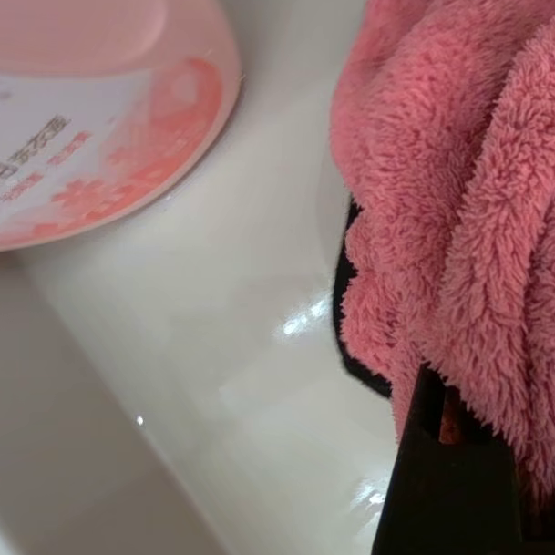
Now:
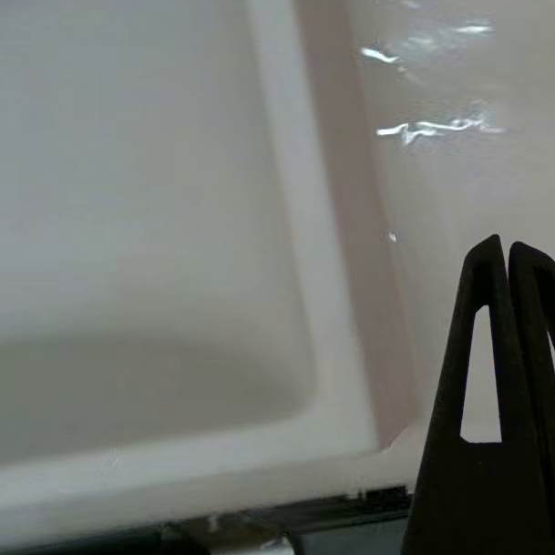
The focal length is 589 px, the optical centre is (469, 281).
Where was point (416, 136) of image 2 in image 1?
out of view
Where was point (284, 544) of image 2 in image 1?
out of view
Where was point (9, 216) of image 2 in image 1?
out of view
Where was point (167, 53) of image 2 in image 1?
out of view
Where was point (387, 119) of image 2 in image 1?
out of view
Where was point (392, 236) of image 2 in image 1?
out of view
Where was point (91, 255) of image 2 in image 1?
out of view
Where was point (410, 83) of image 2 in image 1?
out of view
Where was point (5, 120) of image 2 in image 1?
out of view
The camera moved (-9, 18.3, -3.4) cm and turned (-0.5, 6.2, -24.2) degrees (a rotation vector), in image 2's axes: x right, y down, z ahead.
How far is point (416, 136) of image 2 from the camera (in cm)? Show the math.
Same point in image 1: out of view, so can't triangulate
Estimated depth ≈ 23.4 cm
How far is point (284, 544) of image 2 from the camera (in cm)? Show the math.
Same point in image 1: out of view, so can't triangulate
Estimated depth ≈ 36.7 cm
